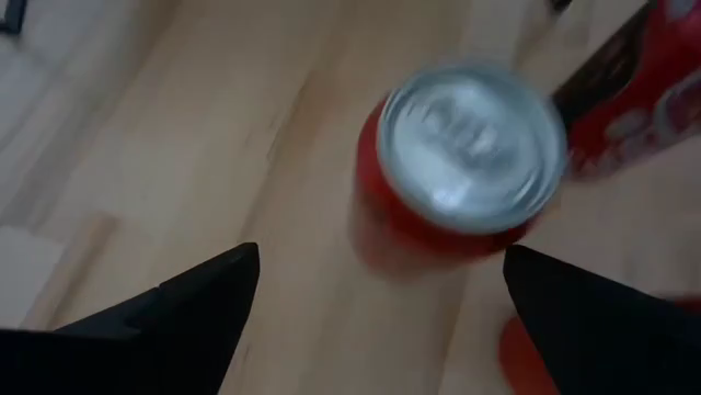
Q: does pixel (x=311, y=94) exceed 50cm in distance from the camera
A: No.
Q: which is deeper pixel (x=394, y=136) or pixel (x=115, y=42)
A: pixel (x=115, y=42)
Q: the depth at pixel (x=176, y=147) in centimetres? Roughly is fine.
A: 23
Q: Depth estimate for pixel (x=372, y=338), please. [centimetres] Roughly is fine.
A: 20
